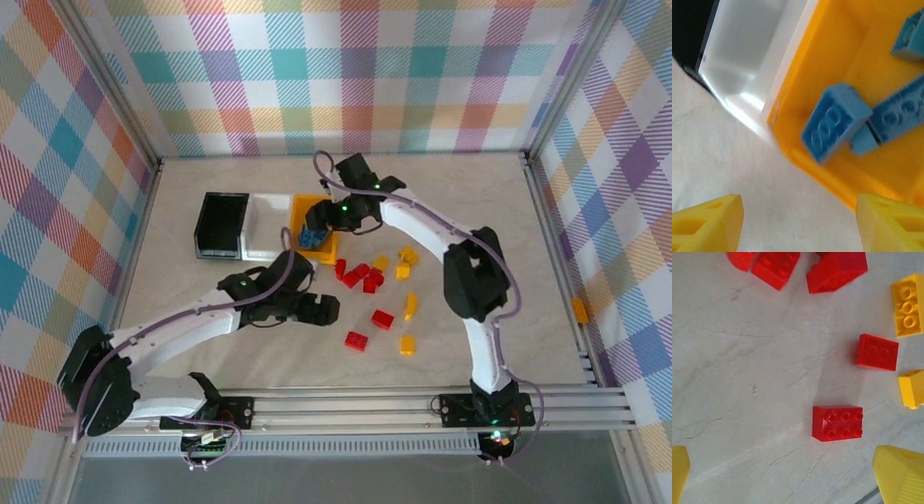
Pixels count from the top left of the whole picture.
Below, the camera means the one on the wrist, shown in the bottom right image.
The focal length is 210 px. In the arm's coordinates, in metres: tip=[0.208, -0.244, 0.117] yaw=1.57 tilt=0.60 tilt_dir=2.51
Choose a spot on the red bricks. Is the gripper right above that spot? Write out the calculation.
Red bricks: pixel (837, 422)
Going straight down, the gripper lands at: (739, 420)
Gap right in the image ≈ 0.090 m
Gap up in the image ≈ -0.006 m
Image right, in the arm's axes = (cos(yaw), sin(yaw)) = (cos(1.57), sin(1.57)) = (0.001, 1.000)
Image up, in the arm's axes = (-sin(yaw), cos(yaw)) = (-1.000, 0.001)
Move = gap right × image right + gap up × image up = 0.090 × (0.001, 1.000) + (-0.006) × (-1.000, 0.001) = (0.006, 0.090) m
Goal = tip + move = (0.208, -0.244) + (0.006, 0.090) = (0.214, -0.154) m
Distance to move = √(0.006² + 0.090²) = 0.090 m
Lined up (within 0.02 m)? 0.090 ≥ 0.02, so no
